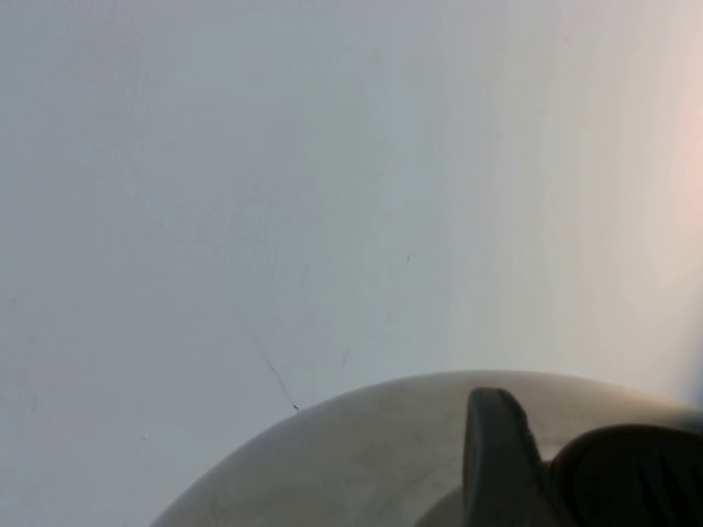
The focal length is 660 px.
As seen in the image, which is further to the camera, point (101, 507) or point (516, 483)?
point (101, 507)

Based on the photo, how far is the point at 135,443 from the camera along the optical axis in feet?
1.267

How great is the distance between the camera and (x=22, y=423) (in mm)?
359

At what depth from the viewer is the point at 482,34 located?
1.193 ft

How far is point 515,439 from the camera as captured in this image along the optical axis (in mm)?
91

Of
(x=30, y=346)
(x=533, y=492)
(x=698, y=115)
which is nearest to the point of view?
(x=533, y=492)

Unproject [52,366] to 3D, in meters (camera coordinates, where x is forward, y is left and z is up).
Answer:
(0.351, 0.155, -0.049)

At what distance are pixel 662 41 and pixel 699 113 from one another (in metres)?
0.064

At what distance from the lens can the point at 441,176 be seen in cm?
38.5

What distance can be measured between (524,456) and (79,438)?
1.121 ft

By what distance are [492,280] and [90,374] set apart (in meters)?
0.248

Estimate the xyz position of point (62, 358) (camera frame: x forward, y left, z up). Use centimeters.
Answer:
(35.1, 15.0, -4.5)

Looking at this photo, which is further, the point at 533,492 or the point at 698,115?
the point at 698,115

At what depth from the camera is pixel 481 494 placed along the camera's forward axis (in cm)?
7.8

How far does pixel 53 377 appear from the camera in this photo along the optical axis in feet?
1.160

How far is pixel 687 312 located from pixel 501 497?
504 millimetres

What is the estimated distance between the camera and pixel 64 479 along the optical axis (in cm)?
38.1

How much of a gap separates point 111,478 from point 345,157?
9.08 inches

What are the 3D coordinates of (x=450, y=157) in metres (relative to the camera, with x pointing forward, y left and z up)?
(0.384, -0.060, 0.067)

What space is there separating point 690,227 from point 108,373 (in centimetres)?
40.7

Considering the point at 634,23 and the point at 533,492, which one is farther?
the point at 634,23

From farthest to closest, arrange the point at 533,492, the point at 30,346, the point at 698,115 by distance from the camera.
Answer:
the point at 698,115
the point at 30,346
the point at 533,492

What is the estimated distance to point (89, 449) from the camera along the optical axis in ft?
1.243
